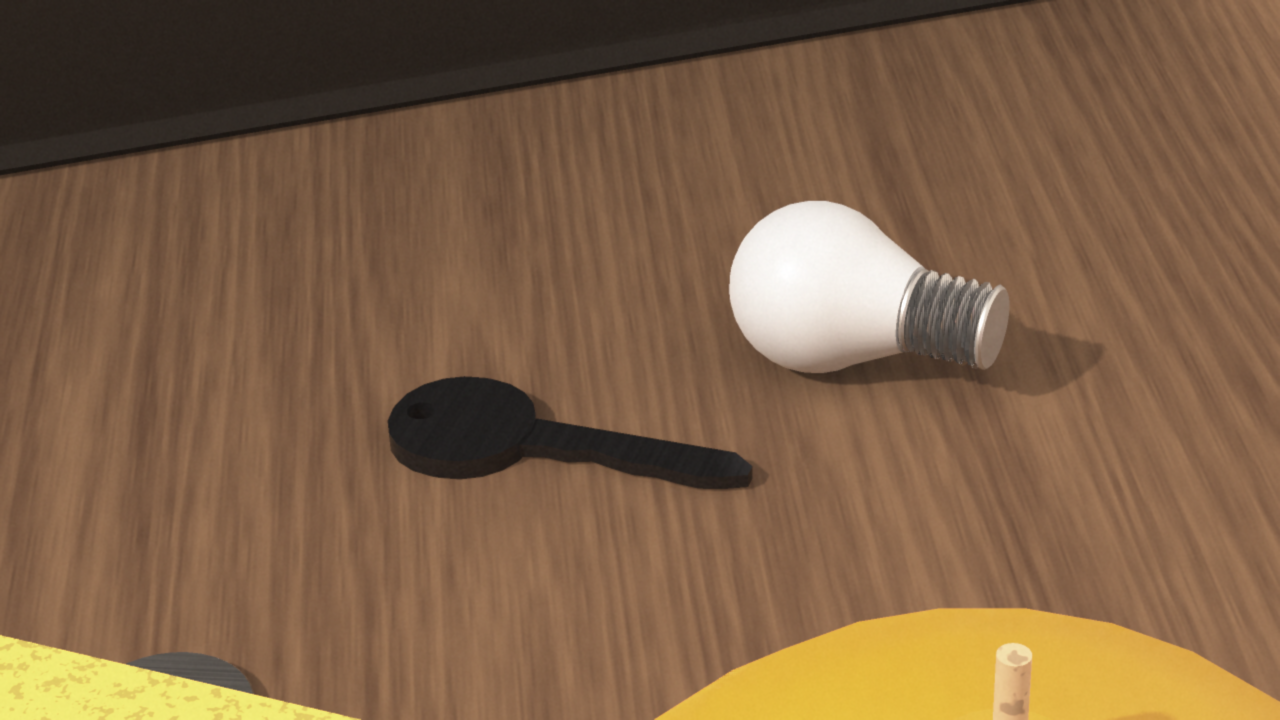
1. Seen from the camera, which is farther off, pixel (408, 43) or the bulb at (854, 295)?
pixel (408, 43)
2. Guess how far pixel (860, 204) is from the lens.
around 0.41 m
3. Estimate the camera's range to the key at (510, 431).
around 0.36 m
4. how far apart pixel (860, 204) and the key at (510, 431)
around 0.08 m
